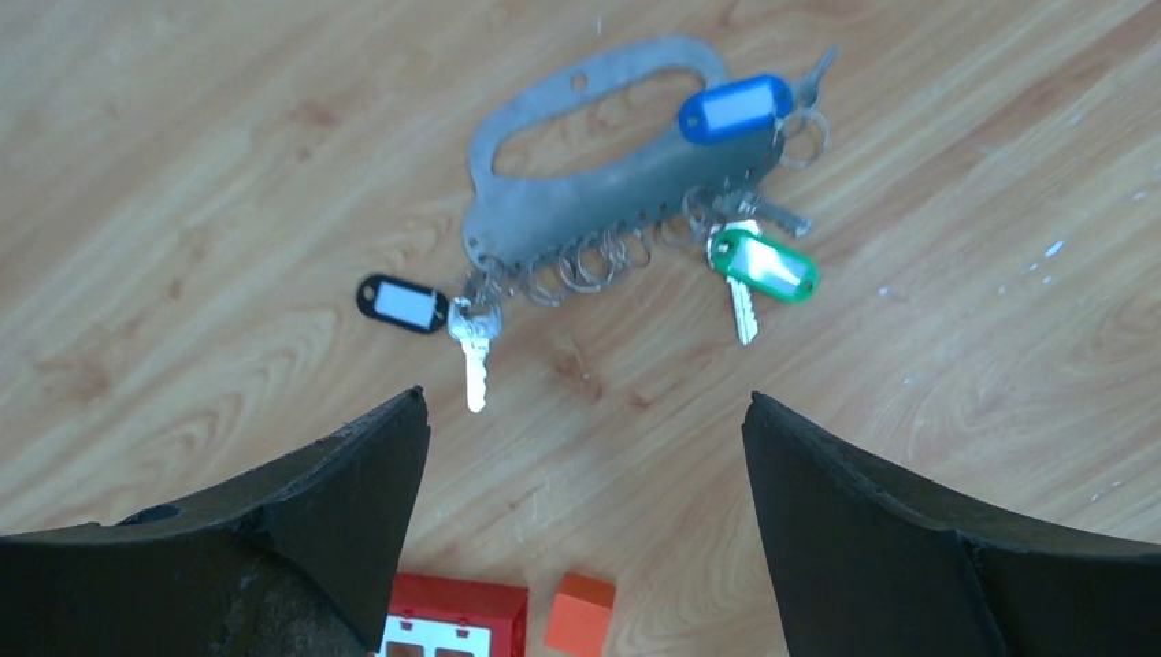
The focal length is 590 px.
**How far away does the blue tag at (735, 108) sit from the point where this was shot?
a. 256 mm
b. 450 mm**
a.

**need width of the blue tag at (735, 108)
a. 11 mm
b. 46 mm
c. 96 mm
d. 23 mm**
d.

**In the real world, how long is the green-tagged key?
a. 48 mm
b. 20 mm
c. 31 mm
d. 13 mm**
a.

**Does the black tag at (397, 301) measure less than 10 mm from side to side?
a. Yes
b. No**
b.

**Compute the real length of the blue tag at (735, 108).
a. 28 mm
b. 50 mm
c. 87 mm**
b.

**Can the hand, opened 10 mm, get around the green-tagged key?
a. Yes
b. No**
b.

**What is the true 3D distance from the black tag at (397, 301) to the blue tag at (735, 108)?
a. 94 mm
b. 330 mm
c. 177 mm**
c.

